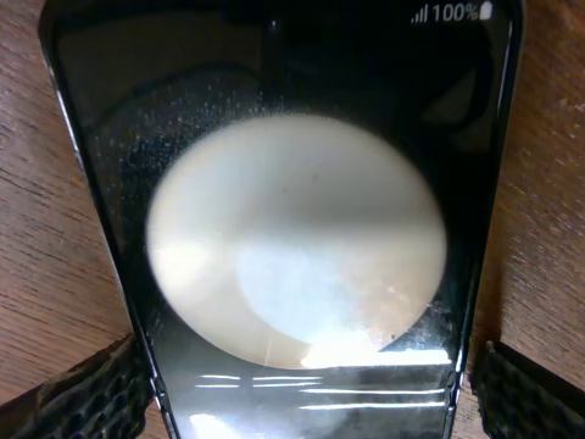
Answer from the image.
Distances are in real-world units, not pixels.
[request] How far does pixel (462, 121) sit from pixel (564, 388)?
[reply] Around 2.0 in.
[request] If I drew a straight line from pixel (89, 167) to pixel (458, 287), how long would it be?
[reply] Around 2.9 in.
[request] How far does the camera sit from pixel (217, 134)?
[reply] Around 2.7 in.
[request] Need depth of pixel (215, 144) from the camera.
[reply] Around 2.7 in.
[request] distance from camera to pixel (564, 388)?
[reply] Around 2.6 in.
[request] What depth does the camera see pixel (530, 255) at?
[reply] Around 3.3 in.
